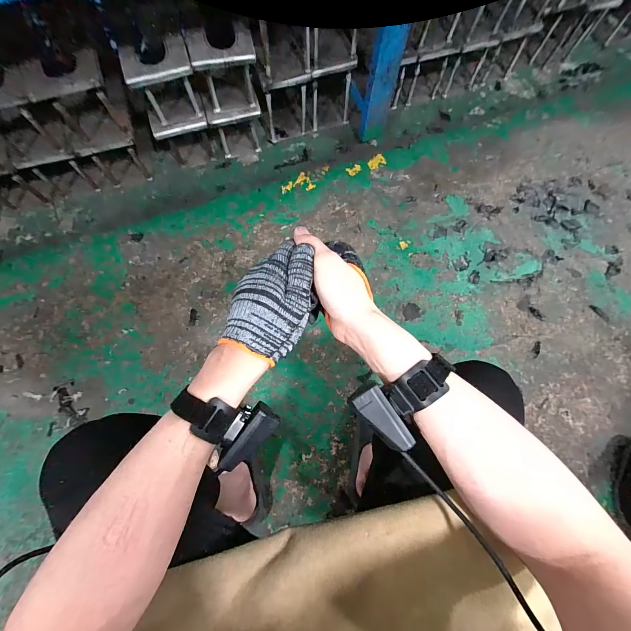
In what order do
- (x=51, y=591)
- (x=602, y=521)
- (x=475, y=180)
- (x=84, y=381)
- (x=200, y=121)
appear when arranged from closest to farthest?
(x=51, y=591), (x=602, y=521), (x=84, y=381), (x=200, y=121), (x=475, y=180)

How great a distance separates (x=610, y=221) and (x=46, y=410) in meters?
1.850

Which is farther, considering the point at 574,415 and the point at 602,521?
the point at 574,415

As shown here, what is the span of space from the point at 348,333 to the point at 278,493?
2.016 feet

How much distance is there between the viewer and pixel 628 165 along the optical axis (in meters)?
1.159

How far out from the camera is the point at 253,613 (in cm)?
28.2

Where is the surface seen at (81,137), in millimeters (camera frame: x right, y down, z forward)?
(-673, -512, 861)

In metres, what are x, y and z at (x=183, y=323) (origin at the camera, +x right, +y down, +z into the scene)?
(-0.385, 0.023, 0.873)

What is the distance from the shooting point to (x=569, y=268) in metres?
0.967

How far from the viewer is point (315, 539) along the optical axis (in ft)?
1.014

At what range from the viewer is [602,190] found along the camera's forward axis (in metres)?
1.100

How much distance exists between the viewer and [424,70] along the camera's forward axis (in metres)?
1.173

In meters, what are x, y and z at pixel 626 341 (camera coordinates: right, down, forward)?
(0.937, 0.078, 0.898)

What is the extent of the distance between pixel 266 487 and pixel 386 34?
122.7 centimetres

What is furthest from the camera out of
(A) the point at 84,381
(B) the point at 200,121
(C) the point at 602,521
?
(B) the point at 200,121

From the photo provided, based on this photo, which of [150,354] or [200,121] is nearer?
[150,354]

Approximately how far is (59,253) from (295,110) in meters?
0.988

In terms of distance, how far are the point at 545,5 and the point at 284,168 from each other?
1.100 metres

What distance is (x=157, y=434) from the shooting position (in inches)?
10.33

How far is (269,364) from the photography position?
295mm

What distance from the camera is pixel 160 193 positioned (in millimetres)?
1029

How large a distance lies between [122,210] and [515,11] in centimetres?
151.2

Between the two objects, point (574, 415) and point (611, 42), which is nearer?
point (574, 415)
